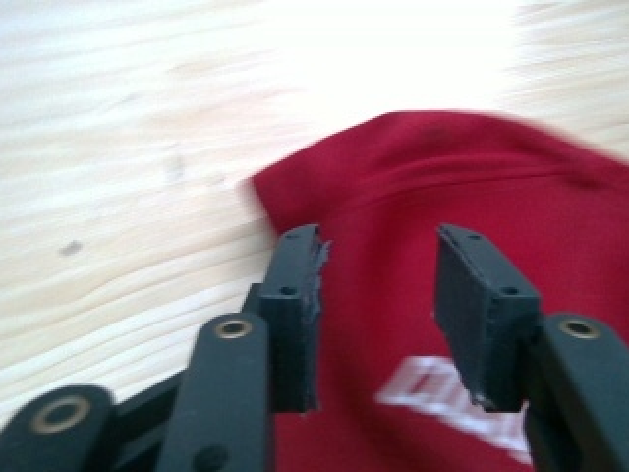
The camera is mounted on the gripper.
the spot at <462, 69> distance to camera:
297 millimeters
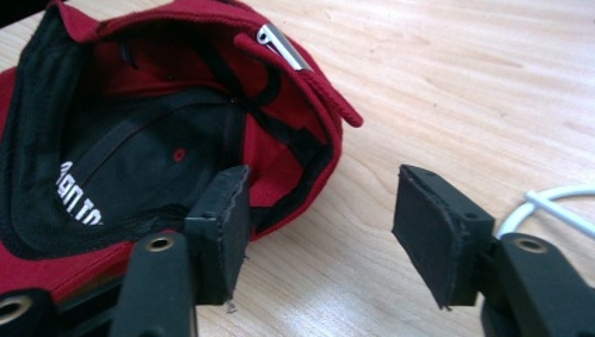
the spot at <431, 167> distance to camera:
177 millimeters
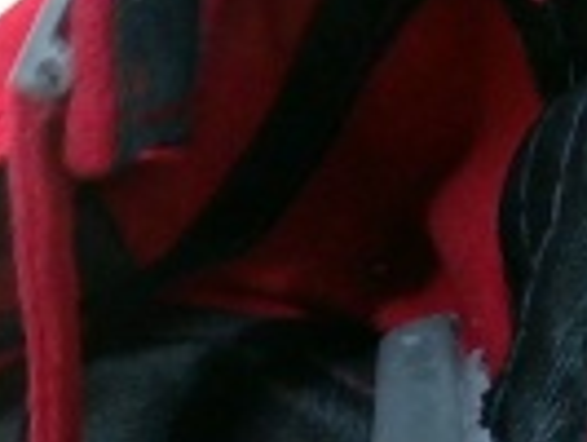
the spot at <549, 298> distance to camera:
86 millimeters
